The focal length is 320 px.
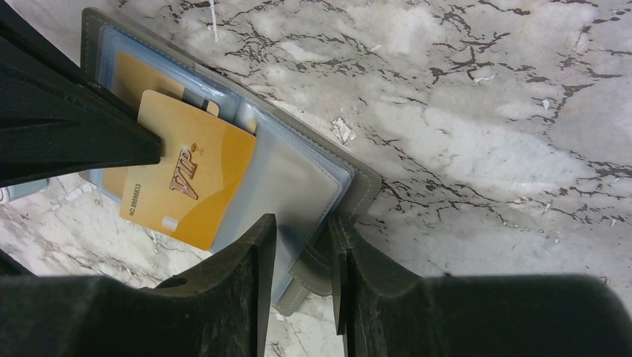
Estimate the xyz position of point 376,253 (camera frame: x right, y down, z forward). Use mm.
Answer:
(17, 22, 96)

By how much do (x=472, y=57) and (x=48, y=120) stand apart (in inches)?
6.26

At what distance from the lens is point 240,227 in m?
0.172

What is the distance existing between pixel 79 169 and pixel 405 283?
0.143 m

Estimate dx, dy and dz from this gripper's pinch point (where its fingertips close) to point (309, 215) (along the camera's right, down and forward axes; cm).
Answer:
(0.3, -0.2, 0.3)

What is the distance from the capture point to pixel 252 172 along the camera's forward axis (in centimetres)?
15.7

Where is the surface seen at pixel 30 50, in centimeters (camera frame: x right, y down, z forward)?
(-10.4, -4.7, 11.5)

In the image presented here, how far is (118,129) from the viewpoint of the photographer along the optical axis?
0.137 metres

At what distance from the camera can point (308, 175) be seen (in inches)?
5.76

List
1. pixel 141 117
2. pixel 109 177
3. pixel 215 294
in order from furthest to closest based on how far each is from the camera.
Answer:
pixel 109 177 → pixel 141 117 → pixel 215 294

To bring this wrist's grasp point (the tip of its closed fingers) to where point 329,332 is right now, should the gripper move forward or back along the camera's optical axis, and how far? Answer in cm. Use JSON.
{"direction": "forward", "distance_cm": 3.4}

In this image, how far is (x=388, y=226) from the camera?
14.5 centimetres

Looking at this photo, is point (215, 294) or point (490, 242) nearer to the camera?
point (215, 294)

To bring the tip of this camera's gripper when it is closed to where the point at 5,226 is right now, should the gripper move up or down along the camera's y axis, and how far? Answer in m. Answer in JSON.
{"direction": "down", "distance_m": 0.026}

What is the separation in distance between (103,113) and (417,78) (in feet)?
0.410

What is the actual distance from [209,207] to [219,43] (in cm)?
8.1

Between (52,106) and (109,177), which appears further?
(109,177)

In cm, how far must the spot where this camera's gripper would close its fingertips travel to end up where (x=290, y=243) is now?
2.0

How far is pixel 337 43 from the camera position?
12.6 cm

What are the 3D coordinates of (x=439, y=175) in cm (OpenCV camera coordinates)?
(4.8, -0.2, 12.8)

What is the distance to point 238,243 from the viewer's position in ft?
0.345

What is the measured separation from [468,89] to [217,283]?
0.103 metres

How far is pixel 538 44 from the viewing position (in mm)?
102

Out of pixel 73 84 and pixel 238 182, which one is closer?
pixel 73 84

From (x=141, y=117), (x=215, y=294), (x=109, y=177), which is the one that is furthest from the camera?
(x=109, y=177)

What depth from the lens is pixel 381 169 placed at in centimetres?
13.7
